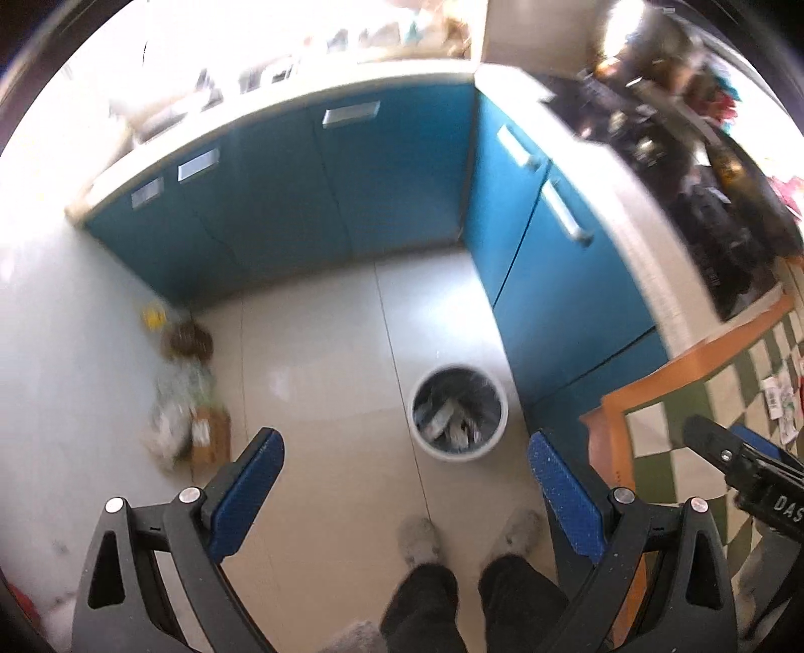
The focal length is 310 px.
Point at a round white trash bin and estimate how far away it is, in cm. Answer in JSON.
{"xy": [456, 413], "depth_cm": 84.5}
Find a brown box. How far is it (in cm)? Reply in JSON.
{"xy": [216, 435], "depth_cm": 88.8}
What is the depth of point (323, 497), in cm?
89.8
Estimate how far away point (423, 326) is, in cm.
110.1
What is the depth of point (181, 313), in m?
1.036
